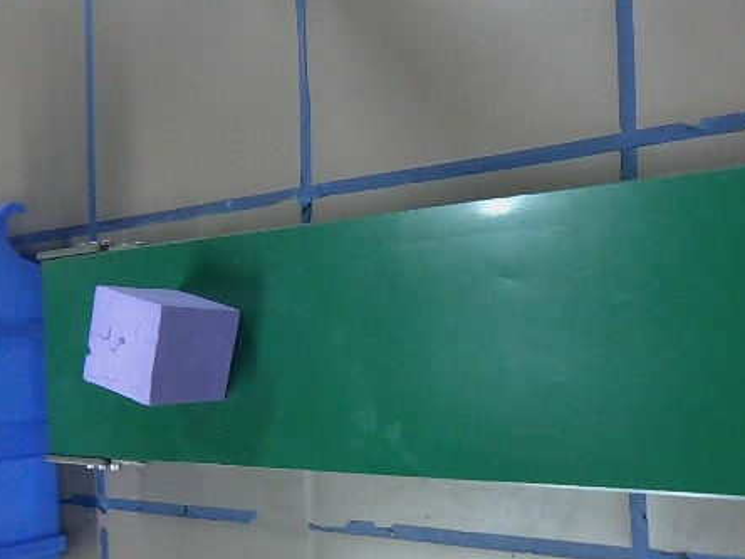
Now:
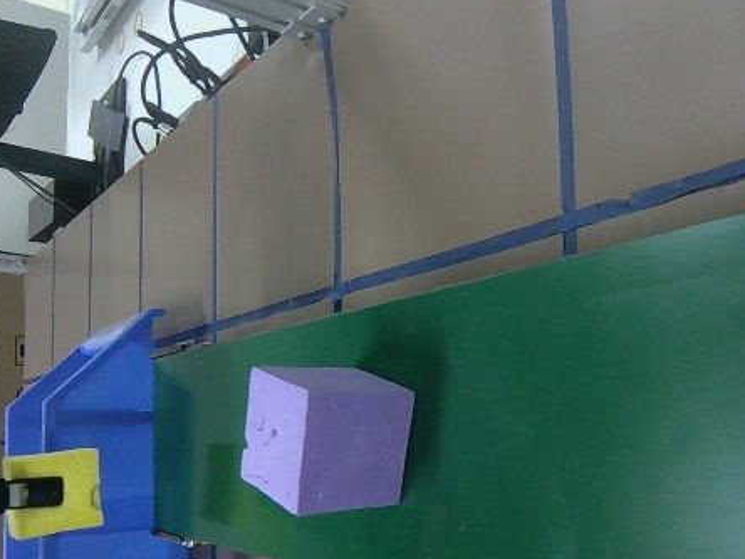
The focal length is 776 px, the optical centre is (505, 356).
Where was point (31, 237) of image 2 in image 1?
out of view
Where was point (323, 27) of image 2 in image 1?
out of view
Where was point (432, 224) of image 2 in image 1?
[446, 130]
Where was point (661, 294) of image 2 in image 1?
out of view
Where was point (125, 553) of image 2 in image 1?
out of view
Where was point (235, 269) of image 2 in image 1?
[129, 163]
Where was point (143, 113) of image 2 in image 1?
out of view
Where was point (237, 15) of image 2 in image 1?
out of view
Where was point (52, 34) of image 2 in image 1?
out of view
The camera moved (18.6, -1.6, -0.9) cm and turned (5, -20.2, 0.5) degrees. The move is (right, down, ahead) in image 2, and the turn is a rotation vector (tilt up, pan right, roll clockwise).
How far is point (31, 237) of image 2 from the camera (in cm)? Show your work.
Match in image 1: out of view, so can't triangulate
Depth by eye ~ 143.2 cm
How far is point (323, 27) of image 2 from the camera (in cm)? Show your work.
Match in image 1: out of view, so can't triangulate
Depth by eye ~ 61.1 cm
